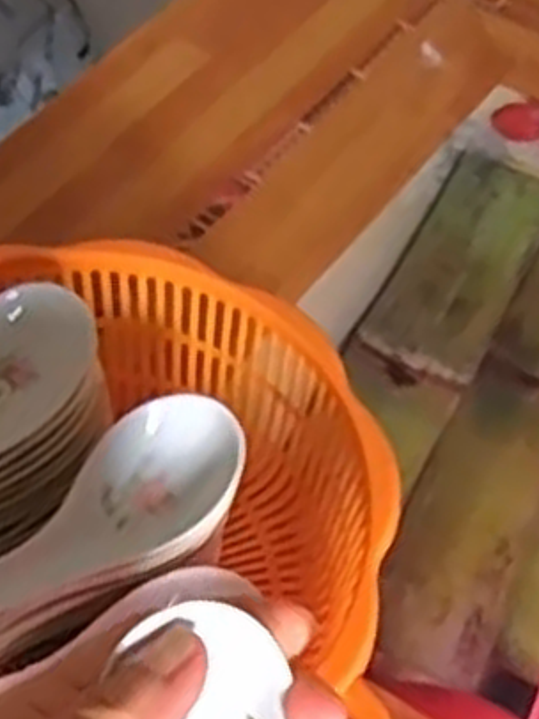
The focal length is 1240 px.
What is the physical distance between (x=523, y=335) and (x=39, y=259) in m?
0.215

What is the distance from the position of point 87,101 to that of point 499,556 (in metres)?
0.320

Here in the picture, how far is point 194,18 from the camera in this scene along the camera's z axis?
26.82 inches

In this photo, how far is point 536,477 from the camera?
504mm

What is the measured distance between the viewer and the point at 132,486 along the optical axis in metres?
0.428

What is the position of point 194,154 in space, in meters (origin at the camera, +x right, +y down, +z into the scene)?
(-0.037, -0.101, 0.617)

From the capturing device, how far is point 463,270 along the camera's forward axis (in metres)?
0.570

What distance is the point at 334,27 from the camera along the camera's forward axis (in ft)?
2.223

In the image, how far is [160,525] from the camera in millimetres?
417

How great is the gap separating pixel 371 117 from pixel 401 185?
0.048m

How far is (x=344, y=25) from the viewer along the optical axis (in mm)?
679

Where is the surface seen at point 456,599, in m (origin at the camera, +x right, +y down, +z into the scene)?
(0.071, 0.091, 0.469)

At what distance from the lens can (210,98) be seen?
25.34 inches

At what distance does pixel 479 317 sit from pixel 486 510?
0.099 metres

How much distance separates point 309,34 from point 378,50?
40mm

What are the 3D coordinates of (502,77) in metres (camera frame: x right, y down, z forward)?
(0.122, -0.148, 0.651)

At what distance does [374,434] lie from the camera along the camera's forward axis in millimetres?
423
